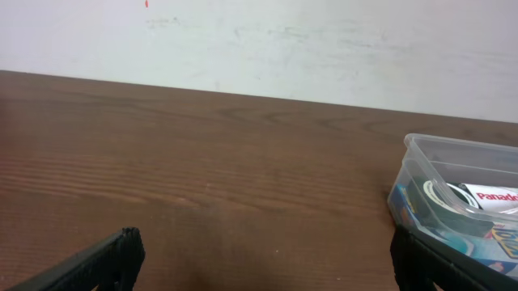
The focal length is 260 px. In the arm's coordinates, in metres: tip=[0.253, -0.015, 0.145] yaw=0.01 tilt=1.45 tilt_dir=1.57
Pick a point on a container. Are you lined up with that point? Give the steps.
Container: pixel (454, 196)
Spot straight below the gripper: below the picture
Gap right in the picture ~ 0.187 m
Gap up in the picture ~ 0.114 m
Picture right, in the arm's axes = (cos(yaw), sin(yaw)) = (cos(0.01), sin(0.01)) = (1.000, 0.010)
Picture up, in the arm's axes = (-sin(yaw), cos(yaw)) = (-0.010, 1.000)
Move = gap right * picture right + gap up * picture up = 0.187 * (1.000, 0.010) + 0.114 * (-0.010, 1.000) = (0.186, 0.116) m
Target = tip + move = (0.253, -0.015) + (0.186, 0.116) = (0.439, 0.101) m
Distance to move = sqrt(0.186**2 + 0.116**2) = 0.219 m
Lined up (within 0.02 m)? 0.219 >= 0.02, so no
